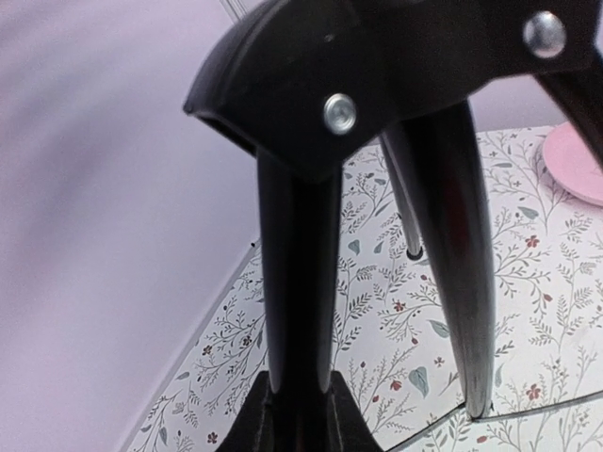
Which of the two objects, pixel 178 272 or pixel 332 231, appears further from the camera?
pixel 178 272

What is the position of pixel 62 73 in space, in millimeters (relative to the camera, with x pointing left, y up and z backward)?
(347, 217, -350)

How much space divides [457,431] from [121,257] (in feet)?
1.57

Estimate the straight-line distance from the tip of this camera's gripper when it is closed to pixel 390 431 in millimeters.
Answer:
233

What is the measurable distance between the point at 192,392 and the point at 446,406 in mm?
339

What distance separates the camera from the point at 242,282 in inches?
21.01

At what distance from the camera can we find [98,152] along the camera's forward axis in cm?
40.5

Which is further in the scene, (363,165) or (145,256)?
(363,165)

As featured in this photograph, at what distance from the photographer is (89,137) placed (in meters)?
0.39

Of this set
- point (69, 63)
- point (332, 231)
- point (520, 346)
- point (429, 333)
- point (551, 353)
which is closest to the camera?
point (332, 231)

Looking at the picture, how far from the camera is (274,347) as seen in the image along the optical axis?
65 millimetres

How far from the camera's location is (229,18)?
0.58 metres

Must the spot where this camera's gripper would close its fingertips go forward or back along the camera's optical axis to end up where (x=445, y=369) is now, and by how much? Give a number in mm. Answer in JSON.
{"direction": "forward", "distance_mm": 178}

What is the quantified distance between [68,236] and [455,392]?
0.51 m

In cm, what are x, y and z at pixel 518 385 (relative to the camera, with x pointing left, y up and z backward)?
(-20.0, -14.9, -21.9)

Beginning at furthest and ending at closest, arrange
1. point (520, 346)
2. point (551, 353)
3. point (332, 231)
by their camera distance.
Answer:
point (520, 346), point (551, 353), point (332, 231)

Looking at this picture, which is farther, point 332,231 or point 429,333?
point 429,333

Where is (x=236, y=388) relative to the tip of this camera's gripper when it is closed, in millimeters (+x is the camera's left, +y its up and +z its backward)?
(80, -165, -281)

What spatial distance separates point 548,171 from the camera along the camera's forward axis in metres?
0.36

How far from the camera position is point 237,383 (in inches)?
14.99

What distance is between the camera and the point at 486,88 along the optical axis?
48.0 cm

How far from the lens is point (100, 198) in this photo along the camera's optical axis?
409mm

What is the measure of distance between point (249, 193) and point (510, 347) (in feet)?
1.70

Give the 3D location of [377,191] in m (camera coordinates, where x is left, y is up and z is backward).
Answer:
(-0.134, 0.051, -0.535)

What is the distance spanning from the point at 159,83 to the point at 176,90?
3.5cm

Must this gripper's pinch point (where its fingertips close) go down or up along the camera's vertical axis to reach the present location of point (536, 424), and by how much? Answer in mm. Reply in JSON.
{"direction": "down", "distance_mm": 122}

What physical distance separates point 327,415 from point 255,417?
17 millimetres
